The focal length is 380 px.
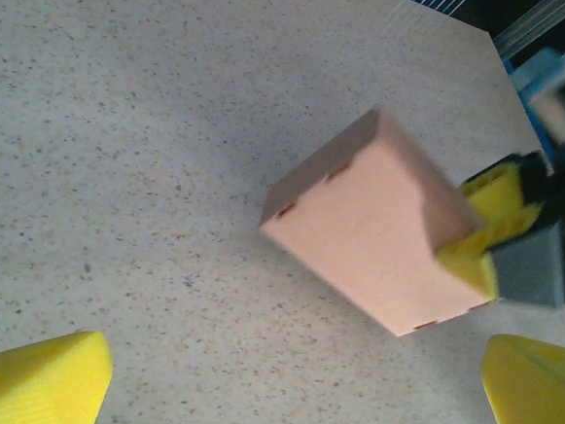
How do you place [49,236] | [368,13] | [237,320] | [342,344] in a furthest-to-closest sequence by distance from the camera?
[368,13]
[342,344]
[237,320]
[49,236]

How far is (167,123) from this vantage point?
1.000ft

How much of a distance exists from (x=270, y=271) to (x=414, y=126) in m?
0.294

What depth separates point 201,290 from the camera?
267 mm

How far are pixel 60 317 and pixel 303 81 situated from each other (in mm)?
312

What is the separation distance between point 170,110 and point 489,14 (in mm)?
669

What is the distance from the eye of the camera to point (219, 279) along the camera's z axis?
0.276m

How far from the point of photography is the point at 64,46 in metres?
0.287

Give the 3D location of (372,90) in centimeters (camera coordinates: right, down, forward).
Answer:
(11.1, -14.8, 46.1)

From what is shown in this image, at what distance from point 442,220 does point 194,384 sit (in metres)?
0.184

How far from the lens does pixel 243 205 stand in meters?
0.310

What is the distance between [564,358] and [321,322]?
0.238 m

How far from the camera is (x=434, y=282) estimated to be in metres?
0.250

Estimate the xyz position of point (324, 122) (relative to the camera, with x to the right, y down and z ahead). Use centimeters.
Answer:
(4.4, -9.4, 39.6)

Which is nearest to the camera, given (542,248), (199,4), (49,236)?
(542,248)

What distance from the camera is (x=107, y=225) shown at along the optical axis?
0.253 m

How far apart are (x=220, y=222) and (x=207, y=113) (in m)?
0.100

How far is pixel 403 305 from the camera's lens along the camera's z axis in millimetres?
271

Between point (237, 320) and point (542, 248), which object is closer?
point (542, 248)

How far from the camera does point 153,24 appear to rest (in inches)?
13.22

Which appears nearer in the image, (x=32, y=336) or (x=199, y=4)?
(x=32, y=336)

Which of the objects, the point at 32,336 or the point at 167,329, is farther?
the point at 167,329

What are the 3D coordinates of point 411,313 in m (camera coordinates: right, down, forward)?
(0.095, 0.074, 0.274)
